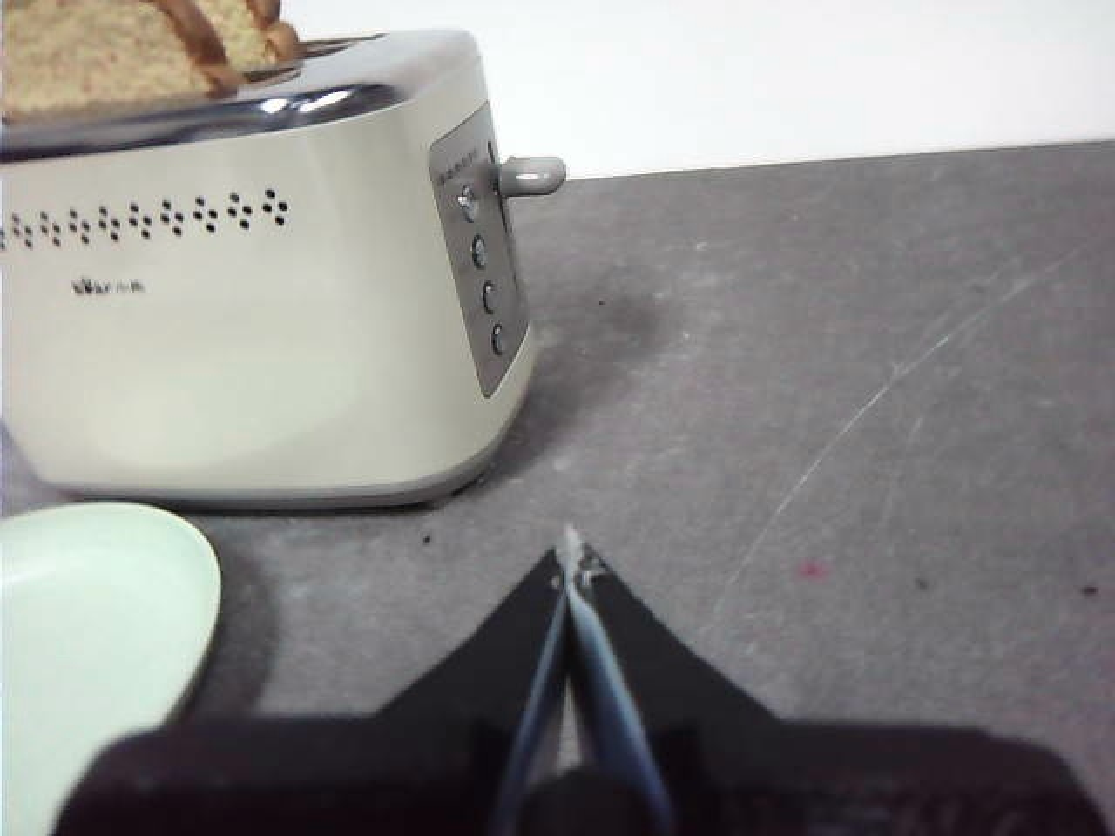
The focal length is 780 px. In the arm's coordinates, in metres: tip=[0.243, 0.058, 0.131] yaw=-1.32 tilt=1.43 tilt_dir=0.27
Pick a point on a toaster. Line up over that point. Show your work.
Toaster: at (263, 281)
Spot straight below the gripper: below the picture
Gap right in the picture ≈ -0.114 m
Gap up in the picture ≈ 0.175 m
Picture right, in the arm's axes = (cos(yaw), sin(yaw)) = (cos(-1.32), sin(-1.32)) = (0.248, -0.969)
Picture up, in the arm's axes = (-sin(yaw), cos(yaw)) = (0.969, 0.248)
Move = gap right × picture right + gap up × picture up = -0.114 × (0.248, -0.969) + 0.175 × (0.969, 0.248) = (0.141, 0.154) m
Target = tip + move = (0.243, 0.058) + (0.141, 0.154) = (0.384, 0.212) m
Distance to move = √(0.141² + 0.154²) = 0.209 m
Lined up already (within 0.02 m)? 0.209 ≥ 0.02, so no
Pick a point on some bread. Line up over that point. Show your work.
Bread: at (105, 60)
Spot straight below the gripper: below the picture
Gap right in the picture ≈ -0.163 m
Gap up in the picture ≈ 0.211 m
Picture right, in the arm's axes = (cos(yaw), sin(yaw)) = (cos(-1.32), sin(-1.32)) = (0.248, -0.969)
Picture up, in the arm's axes = (-sin(yaw), cos(yaw)) = (0.969, 0.248)
Move = gap right × picture right + gap up × picture up = -0.163 × (0.248, -0.969) + 0.211 × (0.969, 0.248) = (0.164, 0.210) m
Target = tip + move = (0.243, 0.058) + (0.164, 0.210) = (0.407, 0.268) m
Distance to move = √(0.164² + 0.210²) = 0.266 m
Lined up already (within 0.02 m)? 0.266 ≥ 0.02, so no
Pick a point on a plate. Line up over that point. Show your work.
Plate: at (87, 629)
Spot straight below the gripper: below the picture
Gap right in the picture ≈ -0.210 m
Gap up in the picture ≈ 0.129 m
Picture right, in the arm's axes = (cos(yaw), sin(yaw)) = (cos(-1.32), sin(-1.32)) = (0.248, -0.969)
Picture up, in the arm's axes = (-sin(yaw), cos(yaw)) = (0.969, 0.248)
Move = gap right × picture right + gap up × picture up = -0.210 × (0.248, -0.969) + 0.129 × (0.969, 0.248) = (0.073, 0.235) m
Target = tip + move = (0.243, 0.058) + (0.073, 0.235) = (0.316, 0.293) m
Distance to move = √(0.073² + 0.235²) = 0.246 m
Lined up already (within 0.02 m)? 0.246 ≥ 0.02, so no
